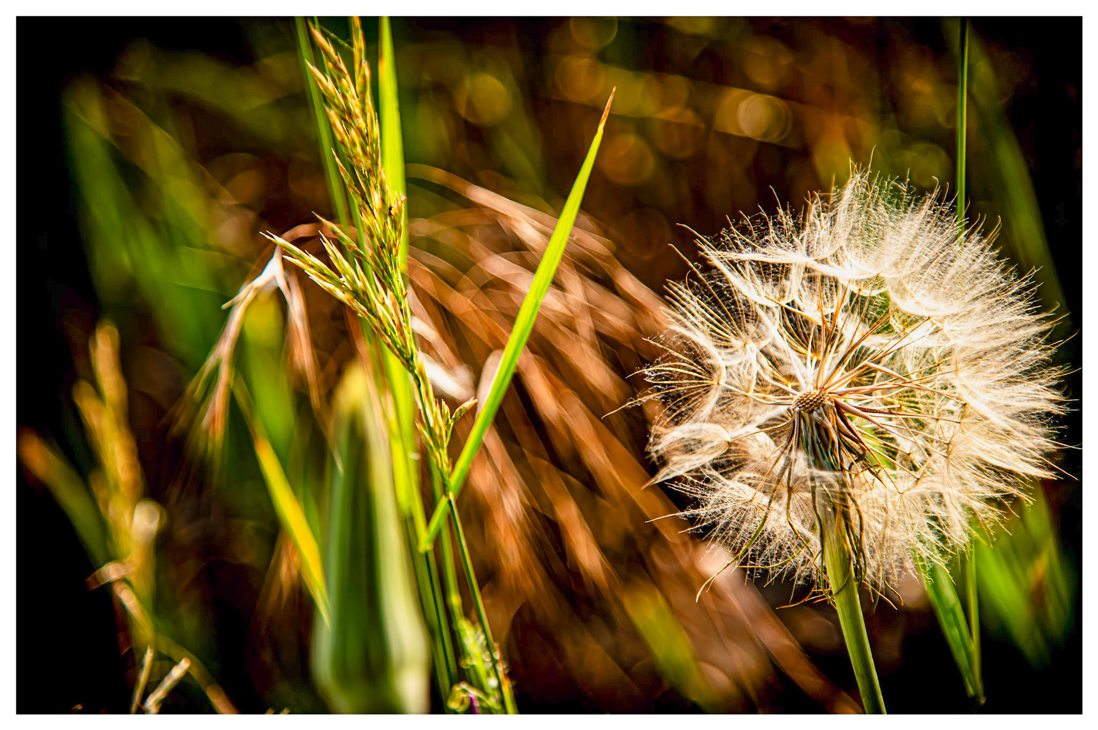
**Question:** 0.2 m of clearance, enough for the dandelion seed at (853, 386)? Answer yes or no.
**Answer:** Yes

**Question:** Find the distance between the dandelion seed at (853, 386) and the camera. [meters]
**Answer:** 0.117 m

